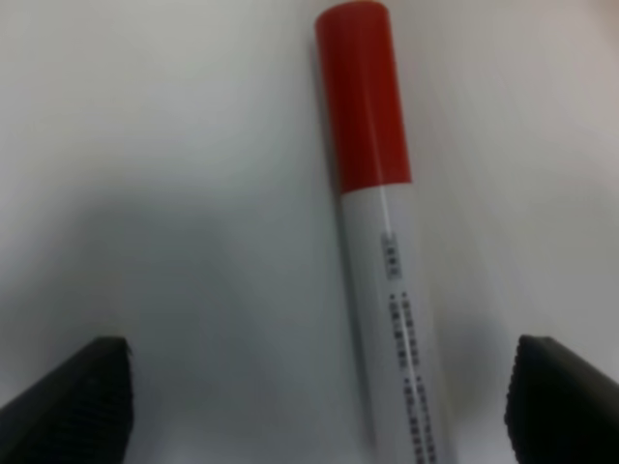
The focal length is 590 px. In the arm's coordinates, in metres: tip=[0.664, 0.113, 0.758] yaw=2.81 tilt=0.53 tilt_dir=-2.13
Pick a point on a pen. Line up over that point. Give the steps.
Pen: at (385, 251)
Where the gripper would land: (315, 373)
Error right in the image ≈ 0.011 m
Error up in the image ≈ 0.025 m
Image right, in the arm's axes = (cos(yaw), sin(yaw)) = (cos(2.81), sin(2.81)) = (-0.946, 0.326)
Image up, in the arm's axes = (-sin(yaw), cos(yaw)) = (-0.326, -0.946)
Move = error right × image right + error up × image up = 0.011 × (-0.946, 0.326) + 0.025 × (-0.326, -0.946) = (-0.019, -0.020) m
Goal = tip + move = (0.664, 0.113) + (-0.019, -0.020) = (0.645, 0.093) m
Distance to move = √((-0.019)² + (-0.020)²) = 0.028 m
Already lined up (within 0.02 m)? 0.028 ≥ 0.02, so no
